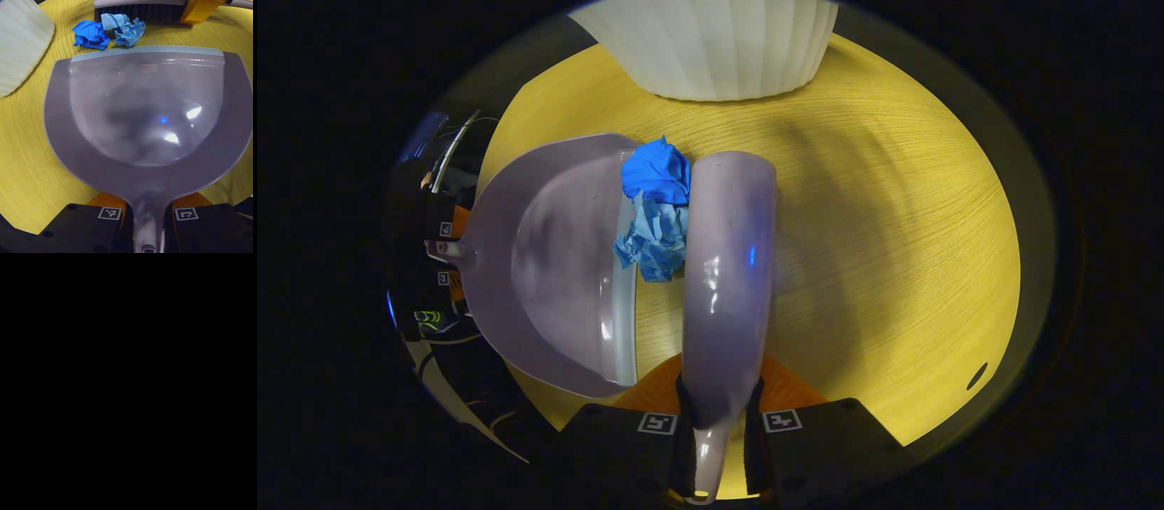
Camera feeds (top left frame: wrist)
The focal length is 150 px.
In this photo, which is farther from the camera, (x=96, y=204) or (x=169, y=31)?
(x=169, y=31)

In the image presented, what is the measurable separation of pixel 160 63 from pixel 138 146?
9.9cm

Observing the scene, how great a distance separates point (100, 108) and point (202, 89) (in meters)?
0.109

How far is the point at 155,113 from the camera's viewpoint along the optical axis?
138 millimetres

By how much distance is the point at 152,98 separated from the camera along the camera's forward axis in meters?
0.139

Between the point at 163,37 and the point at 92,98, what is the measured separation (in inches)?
4.91

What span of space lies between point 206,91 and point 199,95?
10 mm

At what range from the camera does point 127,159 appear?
0.139 m

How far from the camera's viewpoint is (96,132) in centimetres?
14.5

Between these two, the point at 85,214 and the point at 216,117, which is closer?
the point at 85,214

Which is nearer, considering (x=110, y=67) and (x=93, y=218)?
(x=93, y=218)

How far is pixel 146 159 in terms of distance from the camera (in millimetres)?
137

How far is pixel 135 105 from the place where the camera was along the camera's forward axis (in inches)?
5.55

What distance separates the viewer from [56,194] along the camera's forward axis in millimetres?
172

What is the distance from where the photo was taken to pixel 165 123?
13.7 cm

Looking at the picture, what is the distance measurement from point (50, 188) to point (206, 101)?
240mm

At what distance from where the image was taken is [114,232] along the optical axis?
2.16 inches

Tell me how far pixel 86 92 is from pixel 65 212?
12.7 centimetres

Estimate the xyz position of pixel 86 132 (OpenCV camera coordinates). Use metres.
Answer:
(-0.041, 0.007, 0.144)

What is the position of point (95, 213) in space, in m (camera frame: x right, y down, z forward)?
(-0.022, 0.060, 0.072)

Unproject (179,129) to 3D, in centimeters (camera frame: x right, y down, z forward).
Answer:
(5.2, 0.4, 13.5)
